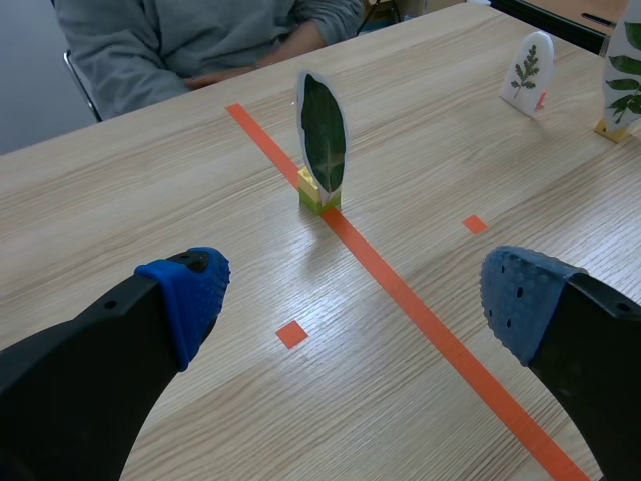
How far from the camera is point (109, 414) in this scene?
78 millimetres

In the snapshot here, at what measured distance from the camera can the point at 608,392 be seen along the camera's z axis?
79mm

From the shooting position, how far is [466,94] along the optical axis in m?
0.55

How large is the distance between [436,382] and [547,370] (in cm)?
22.7

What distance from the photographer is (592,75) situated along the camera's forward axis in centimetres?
57.6

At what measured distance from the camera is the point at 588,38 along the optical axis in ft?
2.18

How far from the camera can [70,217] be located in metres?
0.41

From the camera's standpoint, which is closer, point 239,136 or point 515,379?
point 515,379

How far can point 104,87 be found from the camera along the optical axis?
0.69 meters

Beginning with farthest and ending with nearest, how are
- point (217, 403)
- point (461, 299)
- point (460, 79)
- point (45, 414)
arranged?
point (460, 79) → point (461, 299) → point (217, 403) → point (45, 414)

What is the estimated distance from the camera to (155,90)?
2.279 ft

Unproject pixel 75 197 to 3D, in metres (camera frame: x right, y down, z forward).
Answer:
(-0.273, -0.057, 0.428)

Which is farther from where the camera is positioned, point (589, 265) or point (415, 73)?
point (415, 73)

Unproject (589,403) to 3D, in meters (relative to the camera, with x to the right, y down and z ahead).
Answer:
(0.057, 0.033, 0.084)

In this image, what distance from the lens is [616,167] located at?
45.6cm

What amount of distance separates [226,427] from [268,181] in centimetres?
25.8

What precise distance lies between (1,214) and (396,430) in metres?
0.45

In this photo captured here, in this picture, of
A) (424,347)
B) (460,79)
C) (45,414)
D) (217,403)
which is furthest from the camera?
(460,79)

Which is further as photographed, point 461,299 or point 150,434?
point 461,299

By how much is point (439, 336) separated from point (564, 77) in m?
0.48

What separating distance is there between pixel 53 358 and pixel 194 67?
76.2 centimetres

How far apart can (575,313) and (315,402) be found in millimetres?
244

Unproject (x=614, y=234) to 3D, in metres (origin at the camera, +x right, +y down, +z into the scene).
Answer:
(0.295, -0.015, 0.395)
